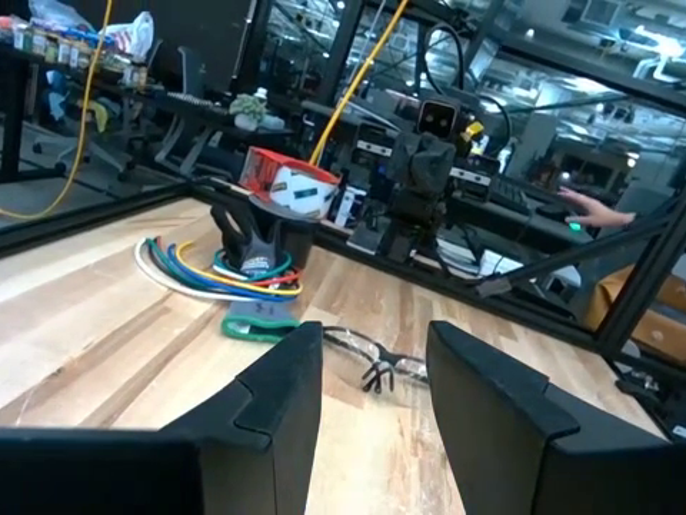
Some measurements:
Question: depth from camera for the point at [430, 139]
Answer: The depth is 57.9 cm.

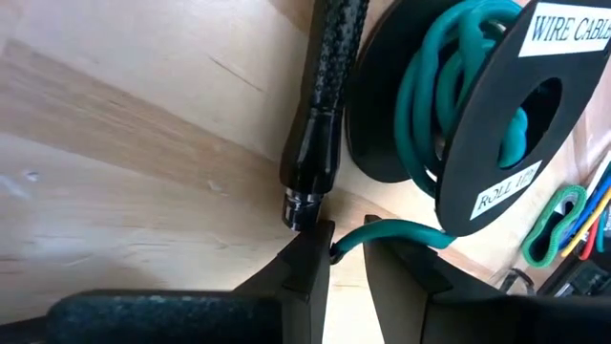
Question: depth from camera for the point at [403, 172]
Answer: The depth is 11.8 cm.

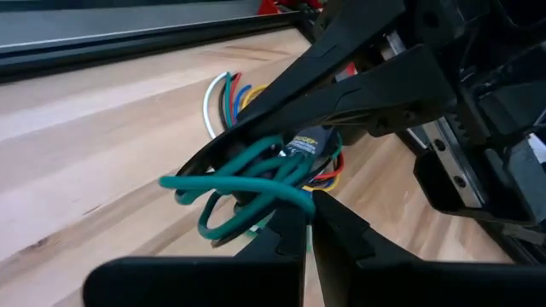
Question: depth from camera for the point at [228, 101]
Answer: The depth is 33.6 cm.

